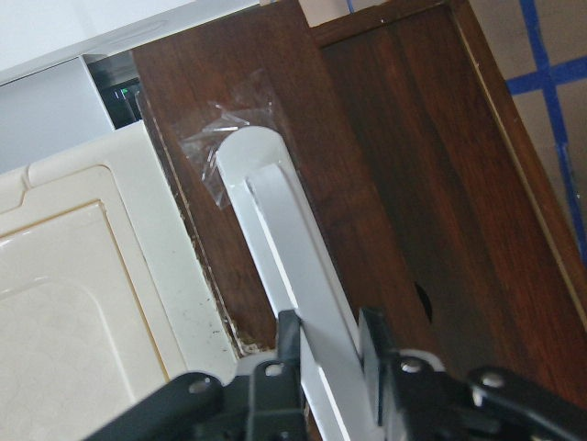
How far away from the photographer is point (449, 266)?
0.24 metres

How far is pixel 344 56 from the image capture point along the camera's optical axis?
24.6 cm

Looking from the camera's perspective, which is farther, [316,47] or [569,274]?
[569,274]

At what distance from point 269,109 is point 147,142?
0.283ft

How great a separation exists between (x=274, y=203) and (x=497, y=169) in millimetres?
153

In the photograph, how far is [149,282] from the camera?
0.772 ft

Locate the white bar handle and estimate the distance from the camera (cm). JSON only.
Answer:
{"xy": [282, 234], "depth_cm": 15.8}

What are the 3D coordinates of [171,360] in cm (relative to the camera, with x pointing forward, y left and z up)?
(23.4, 7.1, -7.7)

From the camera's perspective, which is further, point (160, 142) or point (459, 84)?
point (459, 84)

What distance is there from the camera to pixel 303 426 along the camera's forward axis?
0.08 m

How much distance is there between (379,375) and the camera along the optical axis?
117mm

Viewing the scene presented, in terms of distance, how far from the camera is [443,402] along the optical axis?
8.7 cm

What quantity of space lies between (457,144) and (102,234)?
0.675 feet

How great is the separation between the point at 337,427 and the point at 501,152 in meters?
0.18

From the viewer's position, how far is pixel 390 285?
19.2 cm

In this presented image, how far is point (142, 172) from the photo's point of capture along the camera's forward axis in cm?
23.8

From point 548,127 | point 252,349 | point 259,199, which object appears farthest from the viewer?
point 548,127

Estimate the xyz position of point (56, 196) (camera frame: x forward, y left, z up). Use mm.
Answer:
(235, 134, 12)
